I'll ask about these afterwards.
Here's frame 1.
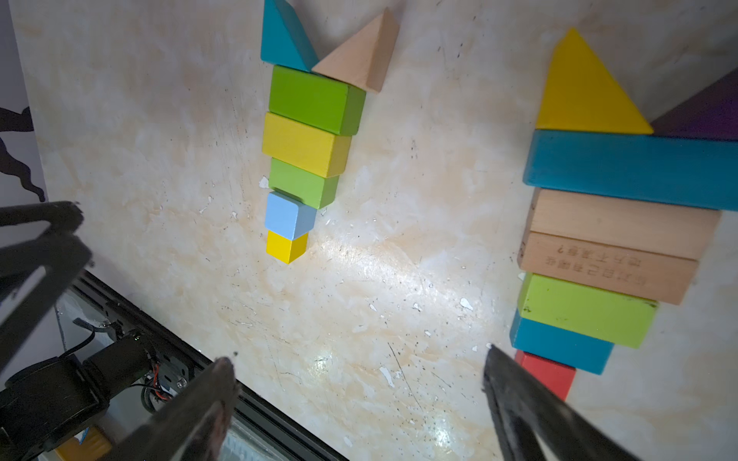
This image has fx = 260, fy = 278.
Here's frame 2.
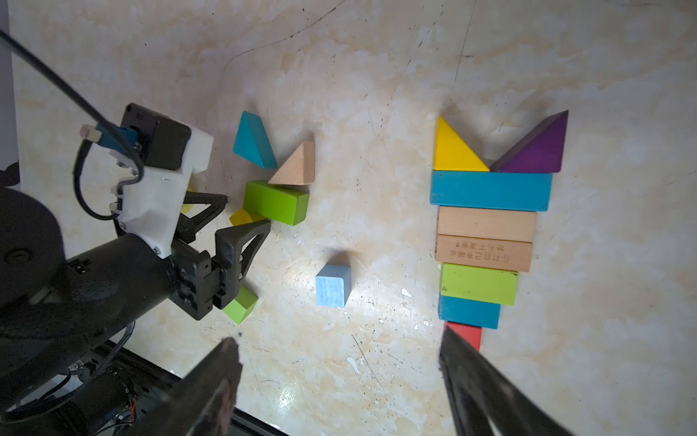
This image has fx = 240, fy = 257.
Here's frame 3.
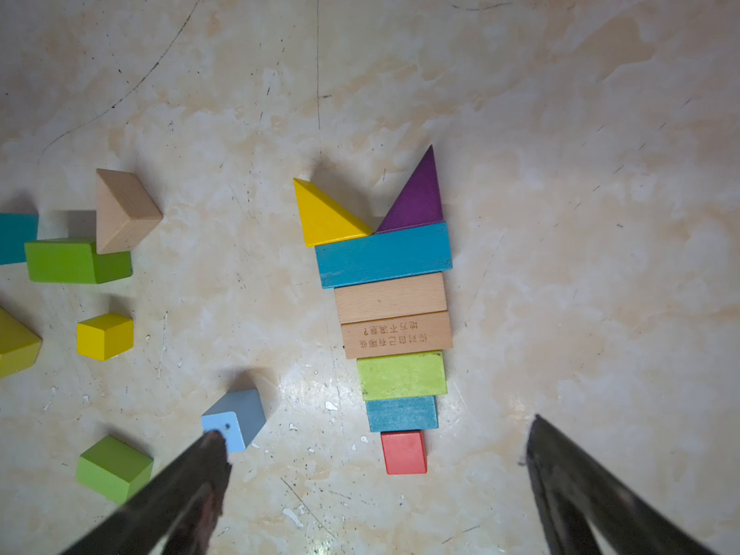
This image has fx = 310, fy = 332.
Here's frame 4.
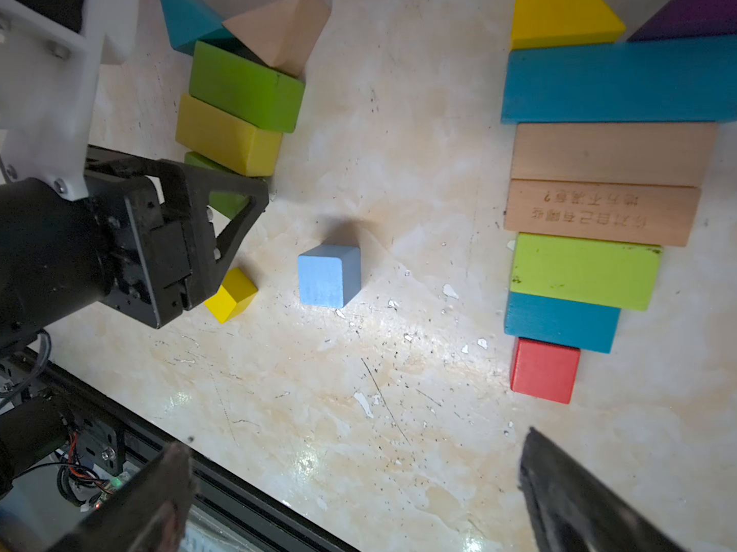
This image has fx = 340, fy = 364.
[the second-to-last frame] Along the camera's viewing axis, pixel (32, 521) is 33.6 centimetres out.
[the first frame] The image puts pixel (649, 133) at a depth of 11.8 centimetres.
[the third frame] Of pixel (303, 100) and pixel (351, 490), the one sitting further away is pixel (351, 490).
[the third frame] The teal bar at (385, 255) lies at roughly 20.7 centimetres from the camera.
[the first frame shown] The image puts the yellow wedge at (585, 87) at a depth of 12.1 centimetres.
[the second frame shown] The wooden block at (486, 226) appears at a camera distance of 21.4 centimetres.
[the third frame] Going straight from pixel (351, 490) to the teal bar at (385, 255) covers 18.6 centimetres.
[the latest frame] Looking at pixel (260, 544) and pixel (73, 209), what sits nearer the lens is pixel (73, 209).
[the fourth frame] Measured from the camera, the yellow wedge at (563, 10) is 13.9 centimetres away.
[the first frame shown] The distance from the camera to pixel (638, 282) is 14.2 centimetres.
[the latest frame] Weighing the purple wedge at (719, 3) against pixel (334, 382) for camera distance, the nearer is the purple wedge at (719, 3).
